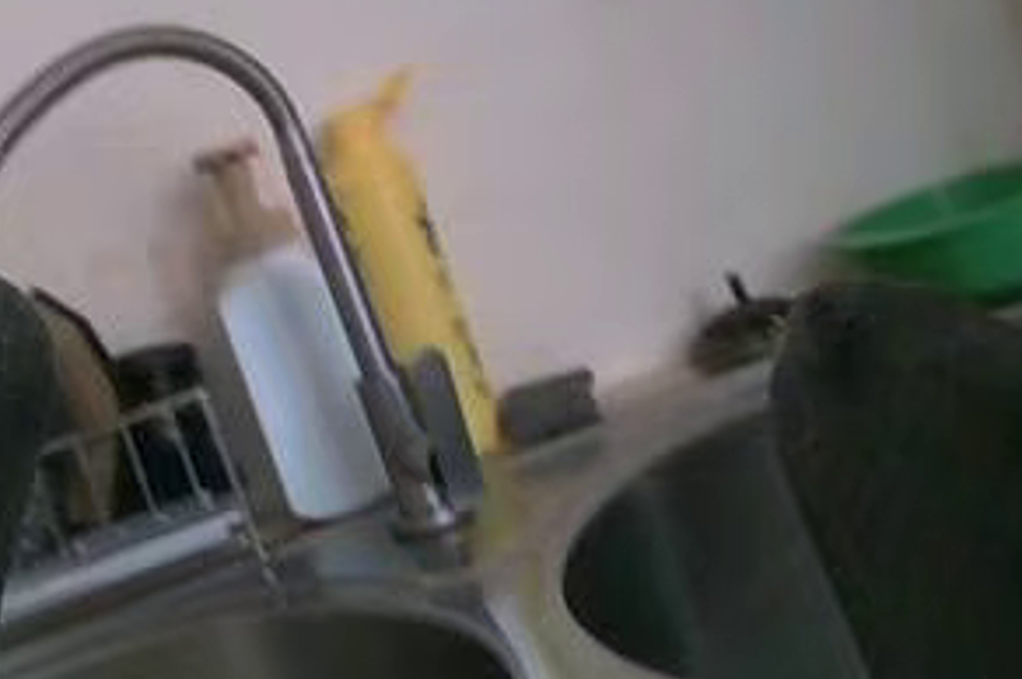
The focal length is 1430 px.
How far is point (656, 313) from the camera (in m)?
0.79
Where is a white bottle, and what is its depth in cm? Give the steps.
Position in the image: (288, 341)
Opposite edges: (220, 153), (348, 512)
Span in pixels = sqrt((348 - 220)**2 + (512 - 153)**2) = 381 px
Real span ~ 18.6 cm
Depth = focal length * real span / span in pixels = 1430 * 18.6 / 381 = 69.8 cm
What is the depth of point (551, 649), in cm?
48.2
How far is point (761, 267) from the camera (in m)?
0.80
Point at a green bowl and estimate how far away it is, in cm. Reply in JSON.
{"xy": [995, 229], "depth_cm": 69.4}
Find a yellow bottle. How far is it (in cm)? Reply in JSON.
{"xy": [372, 176], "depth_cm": 72.0}
